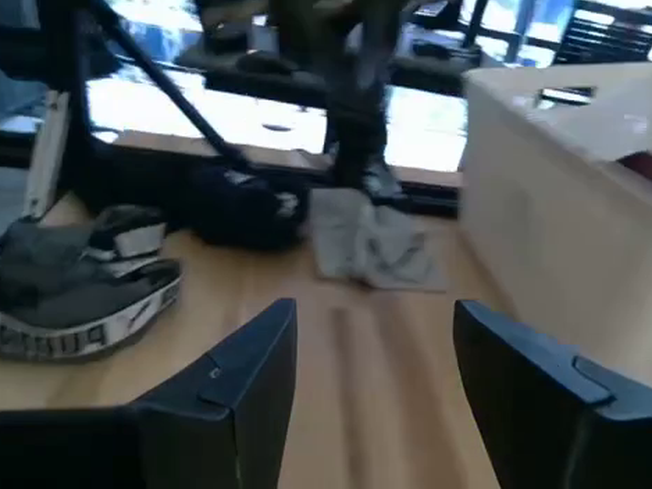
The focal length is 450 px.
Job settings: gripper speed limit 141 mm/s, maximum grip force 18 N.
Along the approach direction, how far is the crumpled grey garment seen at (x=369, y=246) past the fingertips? Looks like 399 mm.
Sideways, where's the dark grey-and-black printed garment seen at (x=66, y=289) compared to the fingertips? 217 mm to the left, approximately.
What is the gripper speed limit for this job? 141 mm/s
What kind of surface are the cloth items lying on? They are lying on a light brown, wood-like surface.
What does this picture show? A gripper's two dark jaws reach over a wooden surface where several crumpled cloth items lie near a pale bin, with bright windows behind.
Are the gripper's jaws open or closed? The jaws are open.
